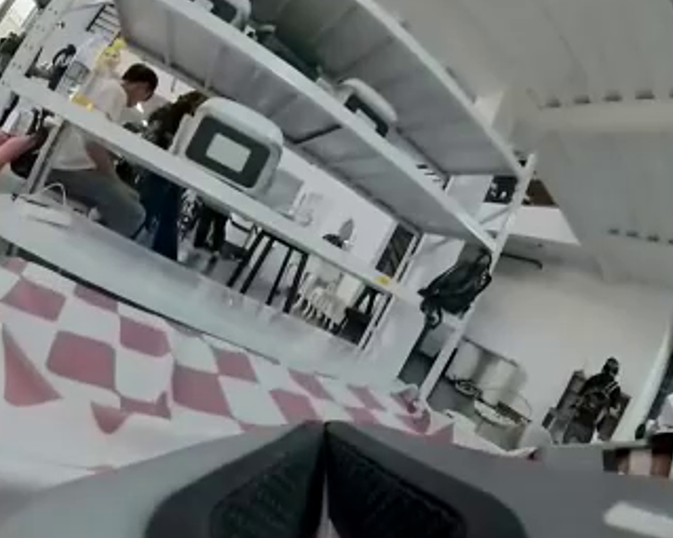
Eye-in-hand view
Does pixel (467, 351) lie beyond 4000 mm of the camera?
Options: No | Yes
Yes
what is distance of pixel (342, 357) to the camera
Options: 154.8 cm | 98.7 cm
154.8 cm
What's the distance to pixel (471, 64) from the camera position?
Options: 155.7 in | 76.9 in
76.9 in
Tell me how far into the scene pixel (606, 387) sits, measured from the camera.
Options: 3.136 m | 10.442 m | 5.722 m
3.136 m
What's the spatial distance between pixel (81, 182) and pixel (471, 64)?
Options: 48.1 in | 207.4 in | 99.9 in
99.9 in
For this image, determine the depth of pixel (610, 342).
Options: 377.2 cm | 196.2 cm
377.2 cm
